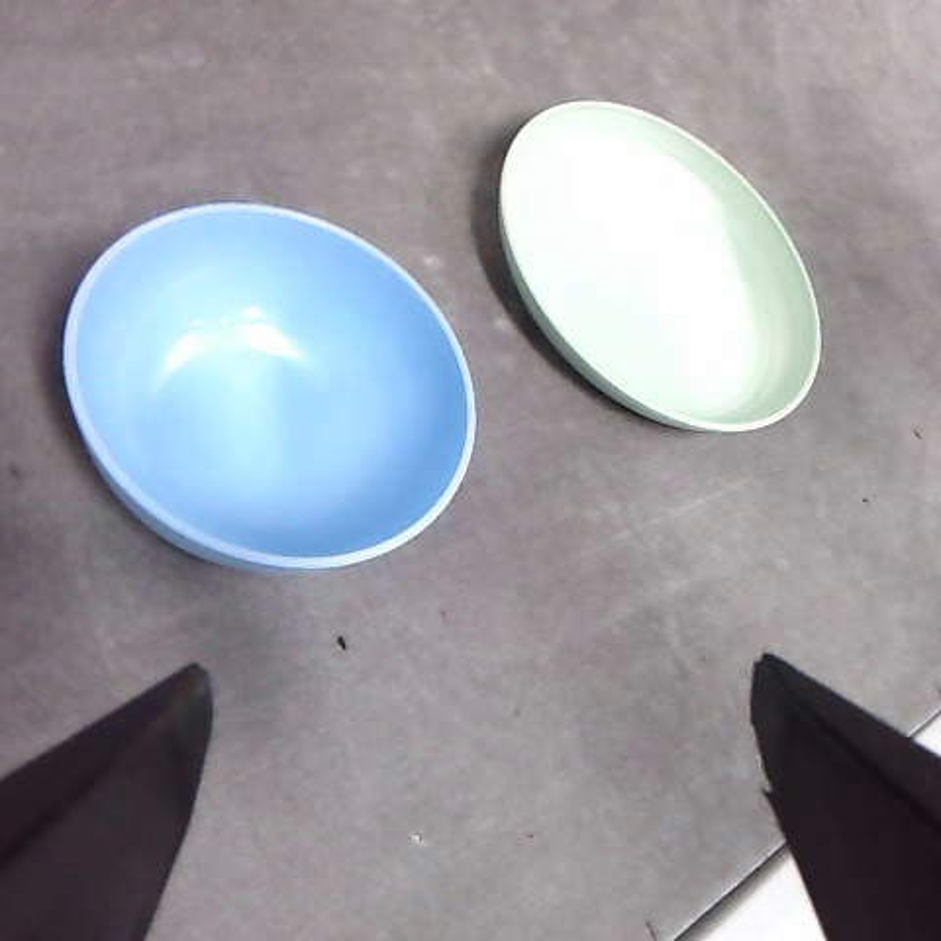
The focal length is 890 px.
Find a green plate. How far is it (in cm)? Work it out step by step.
Location: (659, 273)
Endpoints: (520, 133), (794, 407)
Size in the image = √((794 - 520)² + (407 - 133)²) = 387 px
Physical size ≈ 19.7 cm
Distance = focal length · physical size / size in the image = 890 · 19.7 / 387 = 45.3 cm
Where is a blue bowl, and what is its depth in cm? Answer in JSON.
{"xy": [271, 400], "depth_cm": 34.3}
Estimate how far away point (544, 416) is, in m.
0.41
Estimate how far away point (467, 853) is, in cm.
31.5
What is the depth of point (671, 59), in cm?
59.2
